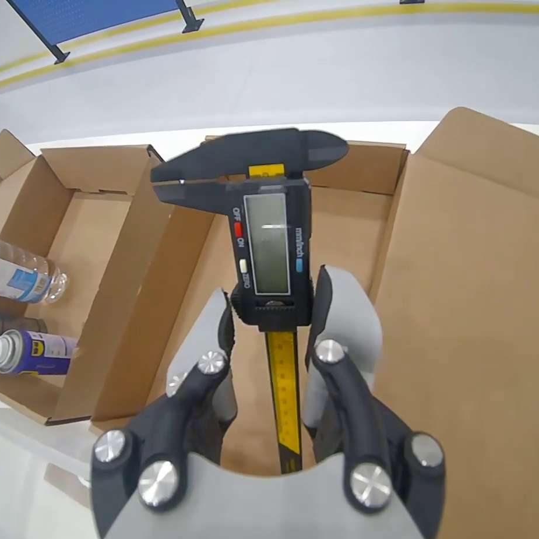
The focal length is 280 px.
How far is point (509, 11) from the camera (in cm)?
125.6
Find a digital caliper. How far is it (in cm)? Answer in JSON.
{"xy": [267, 208], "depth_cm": 9.8}
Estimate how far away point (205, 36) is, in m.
1.85
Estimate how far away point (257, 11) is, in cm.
176.3
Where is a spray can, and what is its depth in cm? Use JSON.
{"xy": [18, 351], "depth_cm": 25.5}
